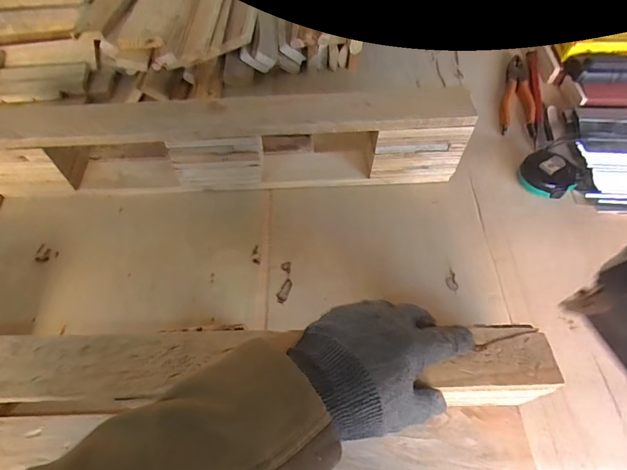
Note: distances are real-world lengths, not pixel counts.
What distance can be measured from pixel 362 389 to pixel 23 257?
0.484 meters

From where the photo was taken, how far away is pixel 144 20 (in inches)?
24.96

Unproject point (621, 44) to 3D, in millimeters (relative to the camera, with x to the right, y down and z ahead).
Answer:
(488, -303, 652)

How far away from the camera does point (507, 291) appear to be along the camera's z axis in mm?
486

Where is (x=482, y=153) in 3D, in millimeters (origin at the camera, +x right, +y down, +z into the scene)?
(252, -122, 599)

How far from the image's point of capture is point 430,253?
0.510 meters

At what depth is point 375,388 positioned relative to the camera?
270 millimetres

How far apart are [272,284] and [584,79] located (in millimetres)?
583

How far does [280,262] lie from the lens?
0.499 m

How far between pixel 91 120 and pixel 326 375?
44.0cm

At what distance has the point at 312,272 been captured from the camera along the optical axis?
49.6 cm

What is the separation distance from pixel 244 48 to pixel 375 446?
2.017 feet

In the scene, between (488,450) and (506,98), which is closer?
(488,450)

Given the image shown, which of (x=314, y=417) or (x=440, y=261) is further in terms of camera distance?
(x=440, y=261)

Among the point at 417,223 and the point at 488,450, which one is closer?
the point at 488,450

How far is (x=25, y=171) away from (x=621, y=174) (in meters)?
0.809

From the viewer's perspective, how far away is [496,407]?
0.403m

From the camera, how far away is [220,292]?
474 millimetres

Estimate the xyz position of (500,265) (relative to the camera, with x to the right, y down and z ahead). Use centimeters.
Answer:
(23.3, 3.9, 50.3)

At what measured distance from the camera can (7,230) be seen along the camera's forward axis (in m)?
0.525

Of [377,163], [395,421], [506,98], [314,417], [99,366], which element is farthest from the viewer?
[506,98]

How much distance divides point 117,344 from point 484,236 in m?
0.453

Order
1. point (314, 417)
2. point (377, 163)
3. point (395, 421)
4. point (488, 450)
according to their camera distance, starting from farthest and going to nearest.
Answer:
point (377, 163), point (488, 450), point (395, 421), point (314, 417)
